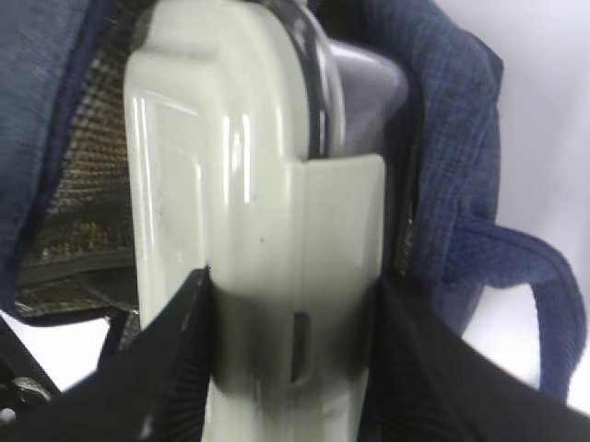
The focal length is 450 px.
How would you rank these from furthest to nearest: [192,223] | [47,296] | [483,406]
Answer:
[47,296]
[192,223]
[483,406]

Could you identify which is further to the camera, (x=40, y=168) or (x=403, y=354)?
(x=40, y=168)

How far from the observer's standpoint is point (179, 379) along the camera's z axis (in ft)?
0.24

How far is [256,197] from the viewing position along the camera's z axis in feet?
0.30

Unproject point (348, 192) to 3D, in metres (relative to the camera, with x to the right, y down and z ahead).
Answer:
(0.010, -0.002, 0.091)

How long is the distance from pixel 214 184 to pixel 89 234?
122mm

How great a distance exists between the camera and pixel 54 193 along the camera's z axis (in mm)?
177

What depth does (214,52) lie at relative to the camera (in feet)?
0.32

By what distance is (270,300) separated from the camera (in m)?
0.09

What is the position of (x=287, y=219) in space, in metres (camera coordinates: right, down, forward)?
(-0.002, 0.003, 0.089)

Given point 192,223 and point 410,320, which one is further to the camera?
point 192,223

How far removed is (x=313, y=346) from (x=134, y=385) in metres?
0.04

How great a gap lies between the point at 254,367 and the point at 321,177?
46 millimetres

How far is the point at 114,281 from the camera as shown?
0.692 feet

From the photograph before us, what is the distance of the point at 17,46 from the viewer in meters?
0.15

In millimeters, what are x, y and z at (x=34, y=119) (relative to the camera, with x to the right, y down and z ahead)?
(-92, -30, 160)

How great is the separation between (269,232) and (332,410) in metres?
0.05

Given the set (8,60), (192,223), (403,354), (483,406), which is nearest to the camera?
(483,406)

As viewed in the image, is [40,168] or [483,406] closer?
[483,406]

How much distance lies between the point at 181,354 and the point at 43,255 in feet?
0.46

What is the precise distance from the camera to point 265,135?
8.8cm

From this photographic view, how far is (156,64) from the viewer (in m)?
0.12
